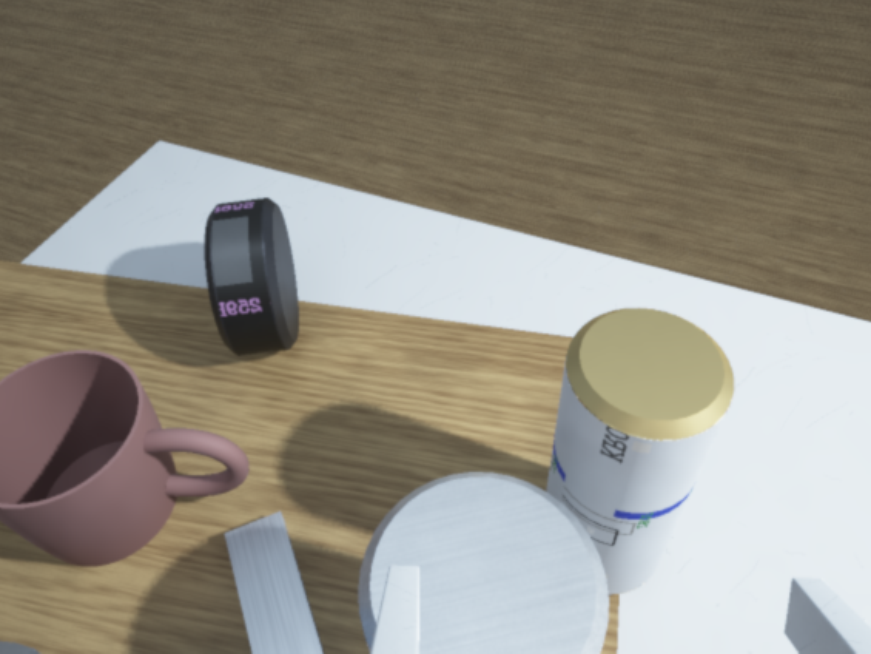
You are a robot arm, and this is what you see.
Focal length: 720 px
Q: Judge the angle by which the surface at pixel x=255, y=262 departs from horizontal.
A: about 36°
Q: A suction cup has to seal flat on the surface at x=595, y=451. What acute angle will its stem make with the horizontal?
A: about 0°
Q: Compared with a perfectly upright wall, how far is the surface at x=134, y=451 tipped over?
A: about 0°
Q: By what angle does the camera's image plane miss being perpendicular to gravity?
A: about 40°
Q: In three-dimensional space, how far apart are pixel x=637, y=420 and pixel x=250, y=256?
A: about 21.2 centimeters
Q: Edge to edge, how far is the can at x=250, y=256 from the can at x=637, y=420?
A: about 15.2 centimeters
